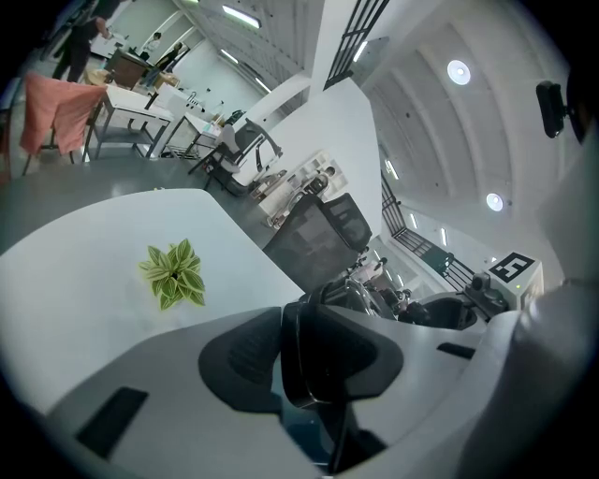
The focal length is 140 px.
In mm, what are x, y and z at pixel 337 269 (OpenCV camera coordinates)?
(251, 220, 856)

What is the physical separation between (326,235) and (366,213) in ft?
11.429

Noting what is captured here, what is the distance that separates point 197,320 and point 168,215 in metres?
0.233

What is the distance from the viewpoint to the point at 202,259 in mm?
271

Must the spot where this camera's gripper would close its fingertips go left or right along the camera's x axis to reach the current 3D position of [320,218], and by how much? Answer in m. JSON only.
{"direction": "right", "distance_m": 0.112}

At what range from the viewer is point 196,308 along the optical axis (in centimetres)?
19.3

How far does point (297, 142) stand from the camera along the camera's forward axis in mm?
2984

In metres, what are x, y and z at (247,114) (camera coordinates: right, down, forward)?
(-0.880, -2.135, 1.992)

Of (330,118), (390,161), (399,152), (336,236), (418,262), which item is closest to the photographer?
(336,236)

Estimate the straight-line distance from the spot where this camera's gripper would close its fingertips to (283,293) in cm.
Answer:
33.2

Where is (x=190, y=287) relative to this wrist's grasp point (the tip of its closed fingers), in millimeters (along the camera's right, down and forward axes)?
(-141, 13, 37)

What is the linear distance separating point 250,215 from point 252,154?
0.993 m

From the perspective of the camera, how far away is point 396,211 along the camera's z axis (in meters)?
5.322

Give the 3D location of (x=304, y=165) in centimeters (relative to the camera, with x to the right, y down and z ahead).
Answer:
(16.9, -160.7, 307.0)

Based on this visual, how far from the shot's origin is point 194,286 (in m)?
0.151

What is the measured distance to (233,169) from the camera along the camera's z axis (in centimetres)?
169.3

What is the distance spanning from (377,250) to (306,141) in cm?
583.4

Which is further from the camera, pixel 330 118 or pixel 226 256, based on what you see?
pixel 330 118

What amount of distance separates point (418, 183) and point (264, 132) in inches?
296.35

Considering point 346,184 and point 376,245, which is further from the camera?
point 376,245

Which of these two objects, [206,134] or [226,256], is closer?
[226,256]

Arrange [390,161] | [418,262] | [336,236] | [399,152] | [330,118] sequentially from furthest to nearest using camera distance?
[390,161], [399,152], [418,262], [330,118], [336,236]

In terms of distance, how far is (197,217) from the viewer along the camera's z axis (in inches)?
12.83

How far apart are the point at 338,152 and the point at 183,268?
3.717 m

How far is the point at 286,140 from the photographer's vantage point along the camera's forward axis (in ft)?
9.750

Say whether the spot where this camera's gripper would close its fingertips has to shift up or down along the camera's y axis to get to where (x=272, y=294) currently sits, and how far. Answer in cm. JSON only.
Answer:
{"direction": "down", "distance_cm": 11.3}

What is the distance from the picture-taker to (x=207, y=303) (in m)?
0.218
